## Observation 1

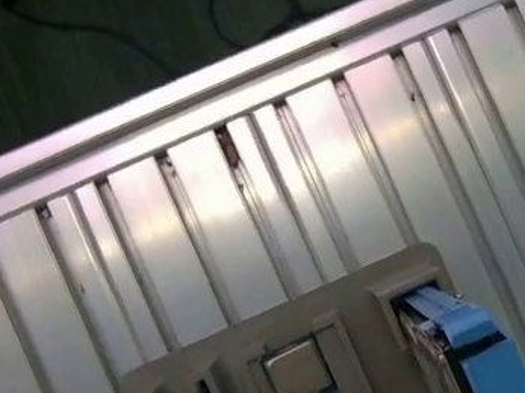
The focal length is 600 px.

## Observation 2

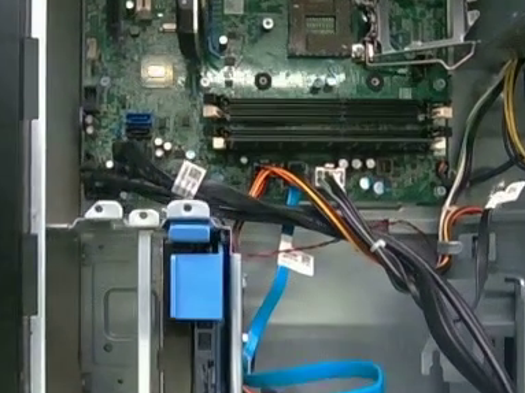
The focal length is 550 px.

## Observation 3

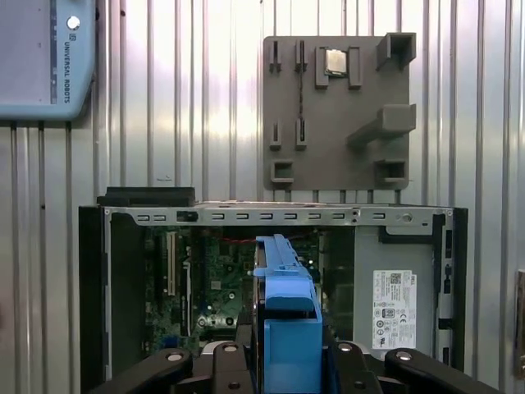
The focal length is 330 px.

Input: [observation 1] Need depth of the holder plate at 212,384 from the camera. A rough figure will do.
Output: approximately 338 mm
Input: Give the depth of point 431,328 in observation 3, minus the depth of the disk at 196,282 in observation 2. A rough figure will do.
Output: 96 mm
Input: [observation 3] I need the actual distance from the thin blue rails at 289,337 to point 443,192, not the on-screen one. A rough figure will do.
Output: approximately 441 mm
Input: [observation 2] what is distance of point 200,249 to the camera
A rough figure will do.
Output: approximately 223 mm
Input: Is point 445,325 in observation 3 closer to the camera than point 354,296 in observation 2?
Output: yes
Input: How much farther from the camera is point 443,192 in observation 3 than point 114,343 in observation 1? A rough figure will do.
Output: 93 mm
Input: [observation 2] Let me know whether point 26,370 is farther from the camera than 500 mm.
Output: no
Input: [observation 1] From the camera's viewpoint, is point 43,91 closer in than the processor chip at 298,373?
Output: no
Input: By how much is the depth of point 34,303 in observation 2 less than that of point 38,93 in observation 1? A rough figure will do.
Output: 1075 mm
